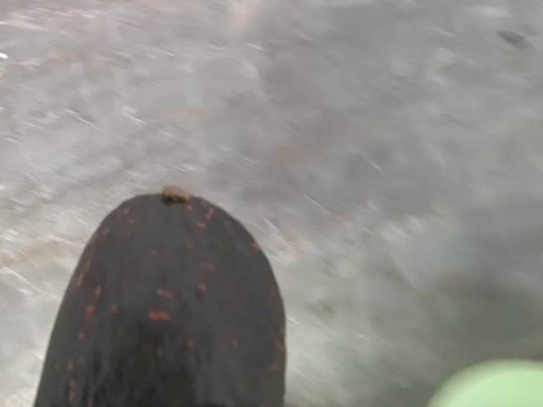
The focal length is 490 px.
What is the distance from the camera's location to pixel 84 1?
22.2 cm

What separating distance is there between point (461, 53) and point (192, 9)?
0.406 feet

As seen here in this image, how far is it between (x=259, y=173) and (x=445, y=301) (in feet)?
0.305

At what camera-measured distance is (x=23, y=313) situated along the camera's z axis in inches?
8.31

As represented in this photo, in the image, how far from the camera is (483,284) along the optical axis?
0.796 ft

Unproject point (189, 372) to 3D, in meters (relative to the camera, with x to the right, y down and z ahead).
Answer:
(-0.012, 0.022, 0.069)

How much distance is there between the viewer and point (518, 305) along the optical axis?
24.4 centimetres

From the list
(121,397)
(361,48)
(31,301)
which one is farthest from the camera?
(361,48)

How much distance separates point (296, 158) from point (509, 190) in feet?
0.299

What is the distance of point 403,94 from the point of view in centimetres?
24.3

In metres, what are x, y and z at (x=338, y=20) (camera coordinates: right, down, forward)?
(0.029, -0.081, 0.240)

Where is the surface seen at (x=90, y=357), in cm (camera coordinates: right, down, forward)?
(-2.6, 2.1, 6.8)

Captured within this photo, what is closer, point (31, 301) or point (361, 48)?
point (31, 301)

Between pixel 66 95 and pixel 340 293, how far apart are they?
153mm

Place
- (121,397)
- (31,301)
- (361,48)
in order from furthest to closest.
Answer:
(361,48) → (31,301) → (121,397)

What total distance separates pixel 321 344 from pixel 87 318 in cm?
17.2

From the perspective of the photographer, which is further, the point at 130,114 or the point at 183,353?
the point at 130,114

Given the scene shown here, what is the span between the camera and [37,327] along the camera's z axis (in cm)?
21.2

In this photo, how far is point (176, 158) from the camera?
0.226 metres

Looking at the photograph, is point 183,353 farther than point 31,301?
No

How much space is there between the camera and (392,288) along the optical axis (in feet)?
0.778

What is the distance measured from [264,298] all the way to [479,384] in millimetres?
117

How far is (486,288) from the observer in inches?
9.56
